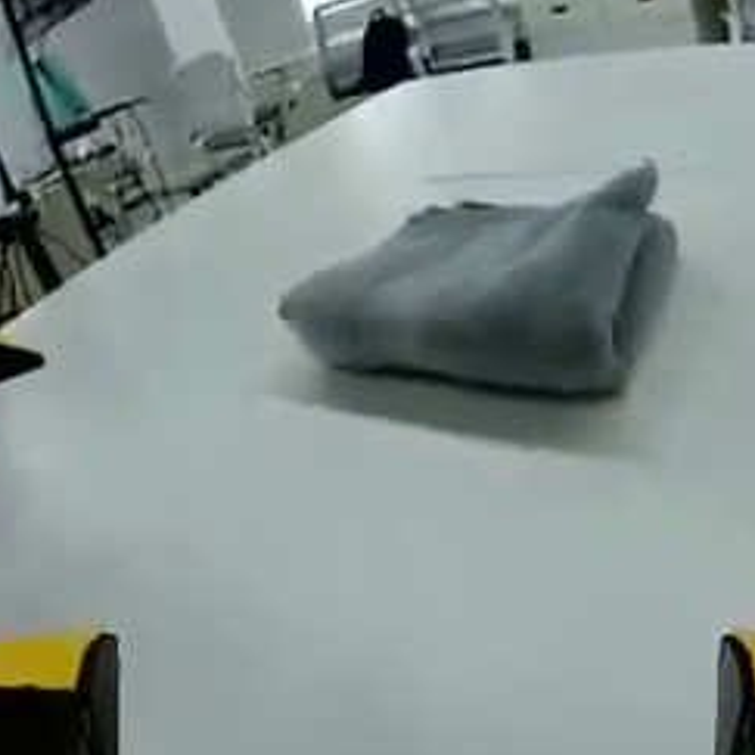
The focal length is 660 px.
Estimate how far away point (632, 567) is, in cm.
22.3
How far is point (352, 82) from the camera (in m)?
3.116
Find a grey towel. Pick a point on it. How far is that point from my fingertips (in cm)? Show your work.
Where the fingertips would meet: pixel (451, 617), depth ≈ 12.8 cm
Grey towel: pixel (483, 293), depth ≈ 31.5 cm
Forward = object depth - fingertip depth = 31.5 - 12.8 = 18.7 cm
Right of the fingertips ≈ 3.0 cm
Down from the fingertips ≈ -8.3 cm
Total distance = sqrt(forward^2 + right^2 + down^2) = sqrt(18.7^2 + 3.0^2 + (-8.3)^2) = 20.7 cm
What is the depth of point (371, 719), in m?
0.202
